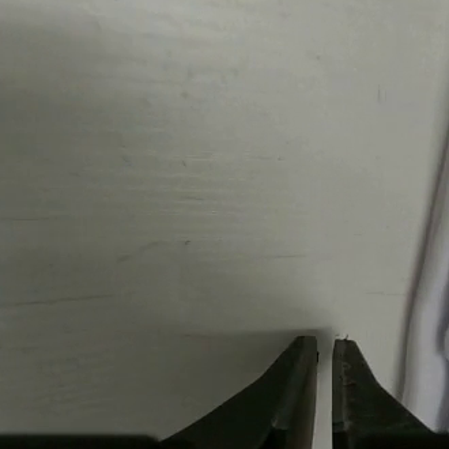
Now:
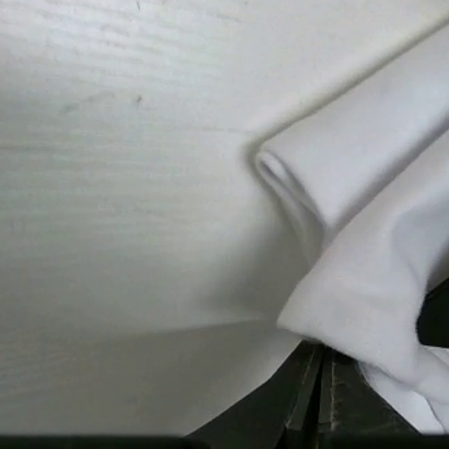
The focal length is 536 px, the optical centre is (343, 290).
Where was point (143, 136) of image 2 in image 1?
[193, 274]
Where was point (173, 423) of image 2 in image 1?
out of view
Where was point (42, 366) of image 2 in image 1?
out of view
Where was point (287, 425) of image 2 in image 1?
on the gripper
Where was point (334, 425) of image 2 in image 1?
on the gripper
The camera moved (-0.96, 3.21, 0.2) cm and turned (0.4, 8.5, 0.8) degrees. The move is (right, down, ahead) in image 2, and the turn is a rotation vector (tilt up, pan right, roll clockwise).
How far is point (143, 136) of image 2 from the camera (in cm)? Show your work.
Same point in image 1: (193, 274)
Lens distortion: small
Corrected for the turn = (193, 274) rotated by (-0.4, -8.5, -0.8) degrees = (103, 280)
Parallax in y = 280 - 136 = 144 px
Pixels from centre = 280 - 290 = -10 px
Depth = (focal length × move down - pixels from centre × move ahead) / parallax = (536 × 3.21 - (-10) × 0.2) / 144 = (1720.56 - (-2)) / 144 = 1722.56 / 144 = 12.0 cm
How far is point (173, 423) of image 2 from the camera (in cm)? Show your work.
Same point in image 1: out of view, so can't triangulate
Estimated depth ≈ 15.8 cm
